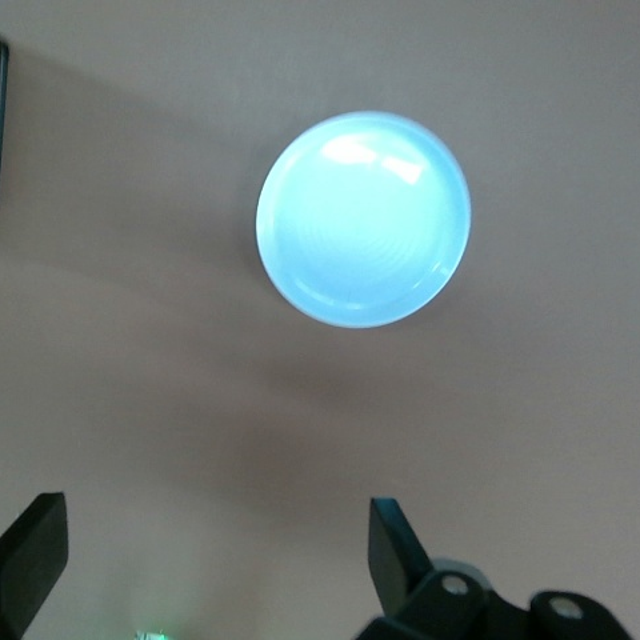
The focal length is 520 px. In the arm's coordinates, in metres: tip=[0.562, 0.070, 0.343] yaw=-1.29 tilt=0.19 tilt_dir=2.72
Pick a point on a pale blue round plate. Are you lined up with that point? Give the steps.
Pale blue round plate: at (364, 207)
Going straight down, the gripper lands at: (284, 296)
Gap right in the picture ~ 0.071 m
Gap up in the picture ~ 0.079 m
Picture right, in the arm's axes = (cos(yaw), sin(yaw)) = (cos(-1.29), sin(-1.29)) = (0.277, -0.961)
Picture up, in the arm's axes = (-sin(yaw), cos(yaw)) = (0.961, 0.277)
Move = gap right * picture right + gap up * picture up = 0.071 * (0.277, -0.961) + 0.079 * (0.961, 0.277) = (0.096, -0.046) m
Goal = tip + move = (0.562, 0.070) + (0.096, -0.046) = (0.658, 0.024) m
Distance to move = sqrt(0.096**2 + (-0.046)**2) = 0.106 m
Lined up (within 0.02 m)? 0.106 >= 0.02, so no
